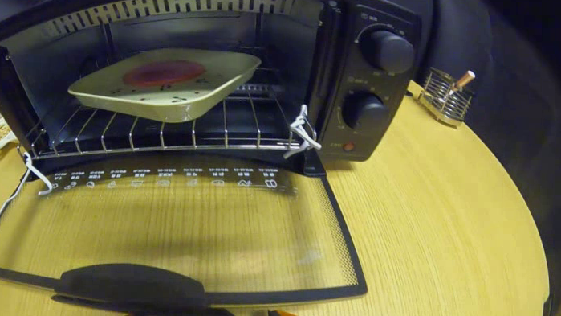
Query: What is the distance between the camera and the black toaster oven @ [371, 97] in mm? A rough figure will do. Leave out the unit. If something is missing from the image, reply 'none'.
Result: 195
